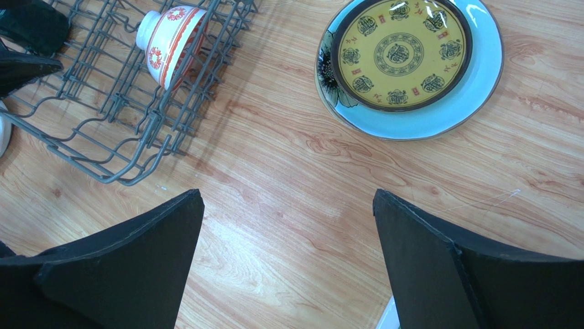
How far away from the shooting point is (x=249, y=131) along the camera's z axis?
40.2cm

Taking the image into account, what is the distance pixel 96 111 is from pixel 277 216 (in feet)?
1.155

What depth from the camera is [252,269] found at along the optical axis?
0.368 metres

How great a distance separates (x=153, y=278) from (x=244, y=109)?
0.334 m

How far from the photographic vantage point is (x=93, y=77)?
49.2cm

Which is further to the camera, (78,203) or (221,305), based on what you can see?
(78,203)

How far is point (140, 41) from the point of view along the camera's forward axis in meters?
0.348

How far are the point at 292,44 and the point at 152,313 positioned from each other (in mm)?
384

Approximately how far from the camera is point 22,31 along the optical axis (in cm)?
46.7

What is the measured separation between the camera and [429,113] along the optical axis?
0.318m

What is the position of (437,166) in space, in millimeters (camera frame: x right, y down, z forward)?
(171, 4, 336)

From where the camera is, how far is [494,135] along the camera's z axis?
1.070 ft

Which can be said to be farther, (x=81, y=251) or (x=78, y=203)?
(x=78, y=203)

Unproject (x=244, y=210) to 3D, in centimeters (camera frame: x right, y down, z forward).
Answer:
(-5.7, 6.2, 38.4)

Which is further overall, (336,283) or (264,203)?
(264,203)

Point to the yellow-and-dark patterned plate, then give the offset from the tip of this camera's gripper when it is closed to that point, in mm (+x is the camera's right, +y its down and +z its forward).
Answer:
[408,51], offset (140, -147, 192)

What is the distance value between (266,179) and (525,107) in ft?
1.016

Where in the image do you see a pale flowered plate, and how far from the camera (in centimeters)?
(480, 82), 30.7 centimeters

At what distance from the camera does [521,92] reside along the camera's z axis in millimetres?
327
